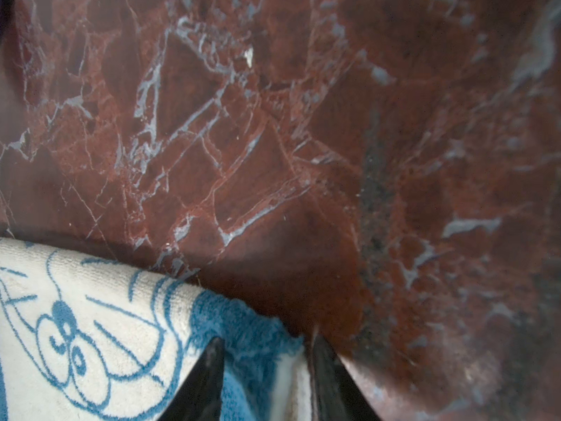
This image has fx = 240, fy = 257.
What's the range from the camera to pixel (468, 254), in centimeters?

Around 8.0 centimeters.

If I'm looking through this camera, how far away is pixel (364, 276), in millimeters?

I'd say 92 millimeters.

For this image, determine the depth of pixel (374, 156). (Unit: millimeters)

About 86 millimeters.

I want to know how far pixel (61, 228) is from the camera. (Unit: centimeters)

Roughly 16.5 centimeters.

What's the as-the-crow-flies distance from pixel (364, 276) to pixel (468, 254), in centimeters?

About 3.3 centimeters.

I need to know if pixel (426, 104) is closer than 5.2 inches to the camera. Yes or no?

Yes

